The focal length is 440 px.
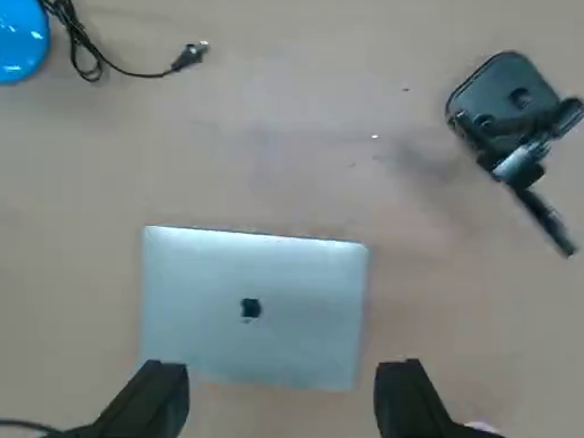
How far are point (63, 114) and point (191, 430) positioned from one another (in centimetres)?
47.6

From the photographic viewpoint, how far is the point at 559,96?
0.562 metres

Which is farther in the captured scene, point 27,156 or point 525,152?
point 27,156

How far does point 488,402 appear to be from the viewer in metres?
0.615

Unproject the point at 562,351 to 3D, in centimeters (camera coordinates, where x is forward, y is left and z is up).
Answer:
(60.1, -38.6, -18.9)

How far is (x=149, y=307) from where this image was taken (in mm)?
616

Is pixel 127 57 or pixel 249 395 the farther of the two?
pixel 249 395

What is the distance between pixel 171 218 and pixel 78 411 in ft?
1.057

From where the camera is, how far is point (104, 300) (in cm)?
62.7

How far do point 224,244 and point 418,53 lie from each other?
0.357 m

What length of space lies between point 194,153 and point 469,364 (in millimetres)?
483

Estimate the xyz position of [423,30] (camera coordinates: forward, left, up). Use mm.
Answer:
(562, -169, 242)

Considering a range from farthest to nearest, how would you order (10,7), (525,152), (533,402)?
(533,402) → (10,7) → (525,152)

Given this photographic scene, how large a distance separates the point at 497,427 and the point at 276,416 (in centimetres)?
32.4

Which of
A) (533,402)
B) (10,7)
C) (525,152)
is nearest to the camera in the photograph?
(525,152)

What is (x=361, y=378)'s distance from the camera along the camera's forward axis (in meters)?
0.621

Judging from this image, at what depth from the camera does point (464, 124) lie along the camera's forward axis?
1.827 ft

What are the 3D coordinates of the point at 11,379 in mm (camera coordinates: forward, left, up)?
(648, 405, -233)

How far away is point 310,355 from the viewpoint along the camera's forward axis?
611 millimetres

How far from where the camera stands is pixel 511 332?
602 millimetres

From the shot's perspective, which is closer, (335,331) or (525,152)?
(525,152)

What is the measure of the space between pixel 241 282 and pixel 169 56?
31.1 cm

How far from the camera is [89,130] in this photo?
0.601m
